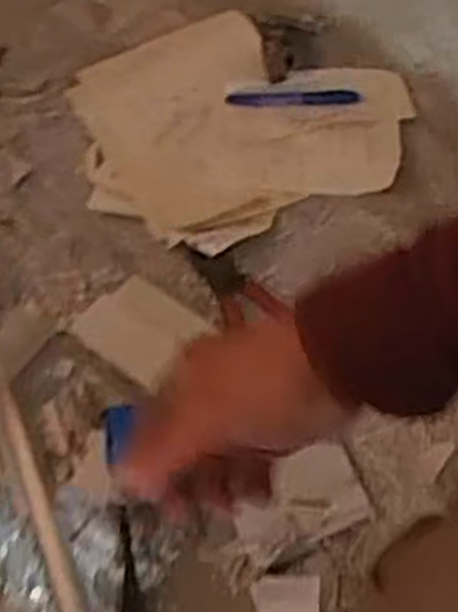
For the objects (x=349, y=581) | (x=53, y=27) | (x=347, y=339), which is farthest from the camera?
(x=53, y=27)

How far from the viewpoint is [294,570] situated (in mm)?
723

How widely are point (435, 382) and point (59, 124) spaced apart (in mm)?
658

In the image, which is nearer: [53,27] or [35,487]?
[35,487]

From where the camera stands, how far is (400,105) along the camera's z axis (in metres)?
0.975

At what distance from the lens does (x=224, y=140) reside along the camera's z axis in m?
0.965

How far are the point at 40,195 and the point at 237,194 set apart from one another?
0.190 m

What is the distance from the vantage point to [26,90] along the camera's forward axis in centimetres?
105.0

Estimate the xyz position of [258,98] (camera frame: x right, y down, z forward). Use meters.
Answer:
(0.030, -0.212, 0.994)

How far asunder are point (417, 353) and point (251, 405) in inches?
3.35

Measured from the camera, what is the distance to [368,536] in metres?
0.734

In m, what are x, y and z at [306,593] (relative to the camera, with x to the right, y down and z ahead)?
(0.056, 0.201, 0.714)

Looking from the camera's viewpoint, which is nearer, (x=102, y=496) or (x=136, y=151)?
(x=102, y=496)

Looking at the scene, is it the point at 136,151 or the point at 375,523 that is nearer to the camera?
the point at 375,523

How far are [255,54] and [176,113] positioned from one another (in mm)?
108

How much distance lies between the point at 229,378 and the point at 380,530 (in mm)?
312

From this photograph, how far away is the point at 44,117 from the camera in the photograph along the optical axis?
102.1 cm

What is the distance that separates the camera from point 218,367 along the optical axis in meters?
0.482

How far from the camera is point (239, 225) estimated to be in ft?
2.974

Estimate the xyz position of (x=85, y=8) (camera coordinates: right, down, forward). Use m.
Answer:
(-0.164, -0.338, 1.111)

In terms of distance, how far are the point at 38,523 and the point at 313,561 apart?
0.210 metres

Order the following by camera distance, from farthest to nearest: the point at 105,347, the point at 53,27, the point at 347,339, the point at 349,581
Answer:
the point at 53,27 → the point at 105,347 → the point at 349,581 → the point at 347,339

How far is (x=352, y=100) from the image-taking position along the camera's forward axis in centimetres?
99.2
